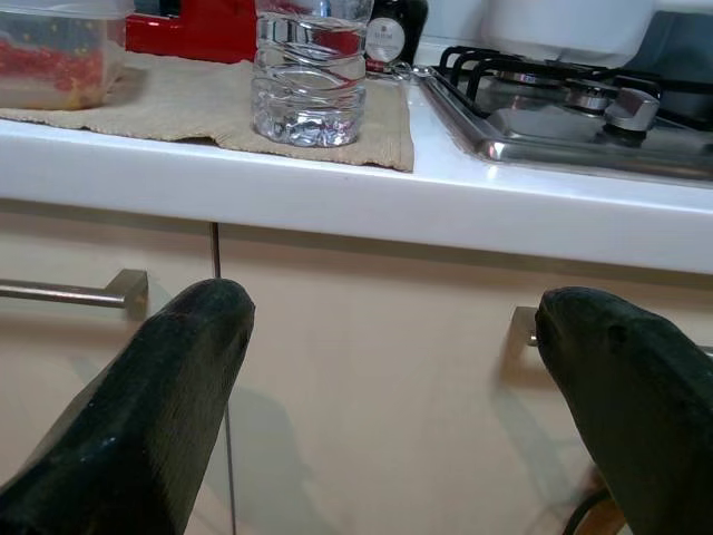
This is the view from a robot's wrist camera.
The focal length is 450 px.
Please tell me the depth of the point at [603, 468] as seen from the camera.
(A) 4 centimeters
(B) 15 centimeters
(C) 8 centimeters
(C) 8 centimeters
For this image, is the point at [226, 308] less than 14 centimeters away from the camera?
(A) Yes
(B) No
(A) Yes
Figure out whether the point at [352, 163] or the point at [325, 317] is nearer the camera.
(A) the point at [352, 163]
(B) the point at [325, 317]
(A) the point at [352, 163]
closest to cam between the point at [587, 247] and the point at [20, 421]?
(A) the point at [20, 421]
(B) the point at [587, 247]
(B) the point at [587, 247]
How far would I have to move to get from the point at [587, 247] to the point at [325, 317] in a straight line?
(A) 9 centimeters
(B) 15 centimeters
(B) 15 centimeters
